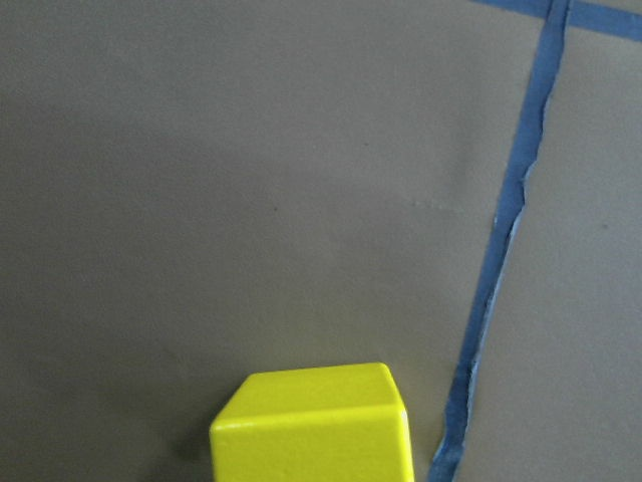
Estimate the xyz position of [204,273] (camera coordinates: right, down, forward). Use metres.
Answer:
(-0.044, 0.011, 0.174)

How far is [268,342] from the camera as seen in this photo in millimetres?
172

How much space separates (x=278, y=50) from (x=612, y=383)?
17.3 centimetres

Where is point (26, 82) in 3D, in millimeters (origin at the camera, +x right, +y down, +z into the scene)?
(-115, -62, 180)

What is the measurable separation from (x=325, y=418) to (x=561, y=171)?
0.408 ft

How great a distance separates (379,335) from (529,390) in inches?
2.25

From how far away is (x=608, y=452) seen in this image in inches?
6.57

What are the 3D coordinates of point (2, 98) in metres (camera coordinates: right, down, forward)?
(-0.124, -0.056, 0.180)

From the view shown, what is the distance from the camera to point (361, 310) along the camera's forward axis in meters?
0.172

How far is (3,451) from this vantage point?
0.572 feet

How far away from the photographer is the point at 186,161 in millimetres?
176

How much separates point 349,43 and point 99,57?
3.78 inches

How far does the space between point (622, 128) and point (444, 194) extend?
70 millimetres

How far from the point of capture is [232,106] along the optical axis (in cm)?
17.6

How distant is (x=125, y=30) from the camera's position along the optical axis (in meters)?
0.179

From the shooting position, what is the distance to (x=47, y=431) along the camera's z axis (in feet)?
0.571

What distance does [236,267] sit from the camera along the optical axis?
0.174 metres

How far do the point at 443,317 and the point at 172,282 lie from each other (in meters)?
0.101
